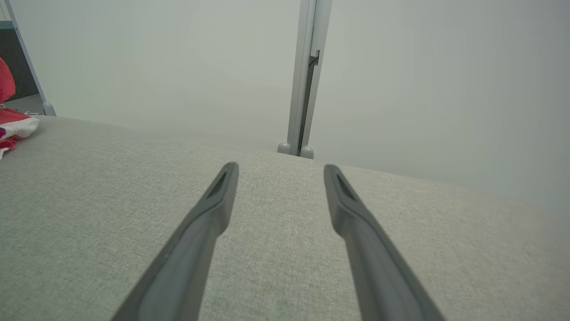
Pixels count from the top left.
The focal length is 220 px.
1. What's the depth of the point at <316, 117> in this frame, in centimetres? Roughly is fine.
60
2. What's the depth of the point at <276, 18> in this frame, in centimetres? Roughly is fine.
51
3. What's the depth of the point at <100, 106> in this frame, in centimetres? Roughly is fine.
76
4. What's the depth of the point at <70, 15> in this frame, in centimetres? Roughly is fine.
62
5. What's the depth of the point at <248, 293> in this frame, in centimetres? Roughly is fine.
15
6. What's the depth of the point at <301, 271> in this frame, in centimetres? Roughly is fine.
17
